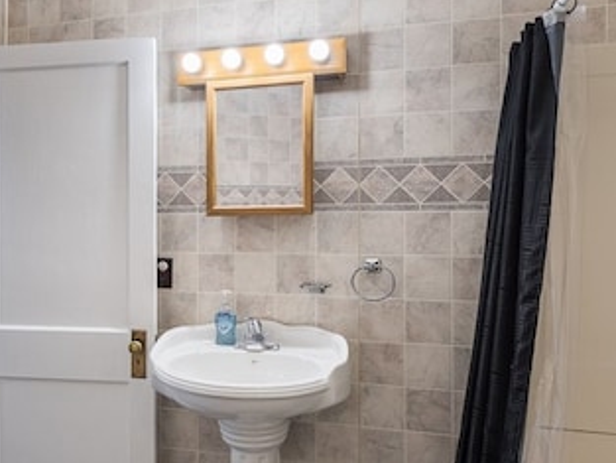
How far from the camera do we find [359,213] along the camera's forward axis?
2061 mm

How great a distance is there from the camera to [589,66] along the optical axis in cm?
190

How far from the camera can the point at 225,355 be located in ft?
6.54

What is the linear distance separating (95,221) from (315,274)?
83cm

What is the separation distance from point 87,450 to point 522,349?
155 centimetres

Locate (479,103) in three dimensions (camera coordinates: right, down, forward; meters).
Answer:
(0.55, -0.42, 2.01)

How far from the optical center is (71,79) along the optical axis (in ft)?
6.72

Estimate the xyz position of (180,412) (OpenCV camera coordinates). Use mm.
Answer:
(-494, 689, 2166)

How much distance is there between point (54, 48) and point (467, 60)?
147 centimetres

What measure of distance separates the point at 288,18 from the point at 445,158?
0.75 m

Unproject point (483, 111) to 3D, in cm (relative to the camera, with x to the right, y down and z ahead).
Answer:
(56, -40, 201)

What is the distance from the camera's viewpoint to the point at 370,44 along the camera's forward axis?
6.73ft

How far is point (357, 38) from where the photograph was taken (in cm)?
206

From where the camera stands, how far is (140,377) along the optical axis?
6.76 ft

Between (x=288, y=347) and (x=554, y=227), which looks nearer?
(x=554, y=227)

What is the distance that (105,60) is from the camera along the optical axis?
2022 millimetres

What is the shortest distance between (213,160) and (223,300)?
513mm

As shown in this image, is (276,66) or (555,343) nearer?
(555,343)

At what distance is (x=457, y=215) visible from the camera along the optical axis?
2.02m

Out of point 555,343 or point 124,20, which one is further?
point 124,20

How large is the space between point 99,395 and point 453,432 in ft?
4.12
